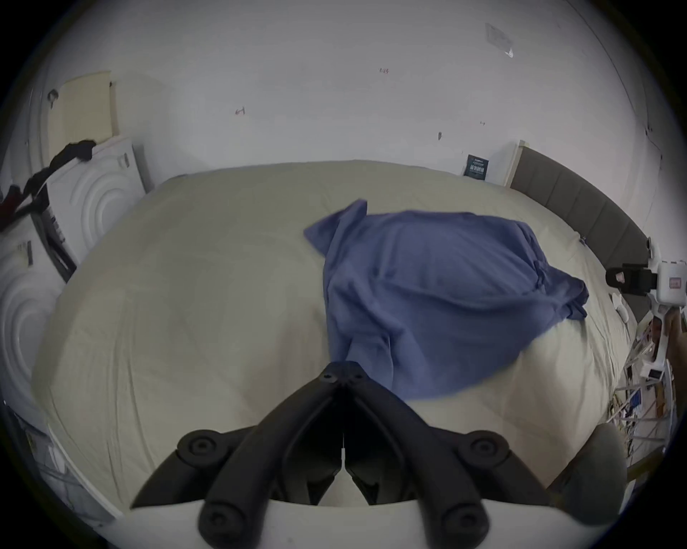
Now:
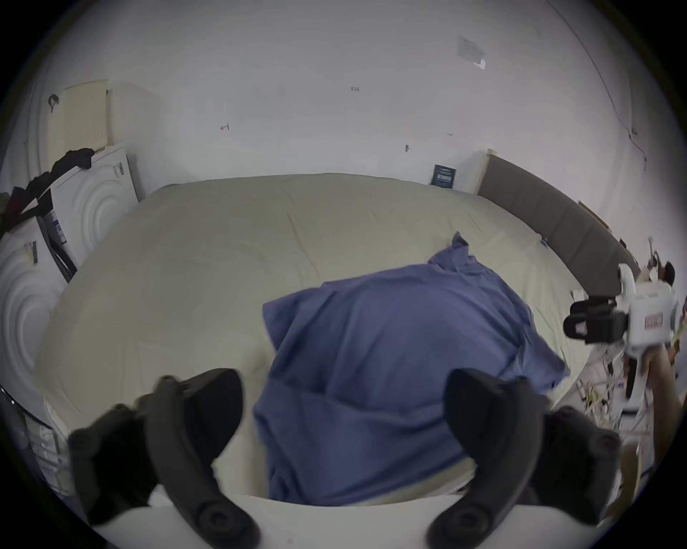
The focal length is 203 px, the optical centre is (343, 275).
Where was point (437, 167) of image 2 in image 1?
[470, 158]
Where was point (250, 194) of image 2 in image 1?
[273, 180]
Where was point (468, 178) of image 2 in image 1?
[500, 170]
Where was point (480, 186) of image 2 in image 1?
[513, 179]
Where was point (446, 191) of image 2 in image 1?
[480, 182]
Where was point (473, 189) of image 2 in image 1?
[505, 182]
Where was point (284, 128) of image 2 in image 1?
[307, 111]
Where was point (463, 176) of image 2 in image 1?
[496, 168]
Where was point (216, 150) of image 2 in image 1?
[231, 136]
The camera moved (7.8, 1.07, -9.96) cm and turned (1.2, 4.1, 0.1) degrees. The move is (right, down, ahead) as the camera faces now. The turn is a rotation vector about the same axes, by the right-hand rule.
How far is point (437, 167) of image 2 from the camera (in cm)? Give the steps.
Same point in image 1: (470, 158)
Lens distortion: too large to triangulate
Estimated depth ≈ 107.1 cm
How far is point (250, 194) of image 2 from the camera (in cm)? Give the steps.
Same point in image 1: (273, 180)
Lens distortion: too large to triangulate
Estimated depth ≈ 66.3 cm
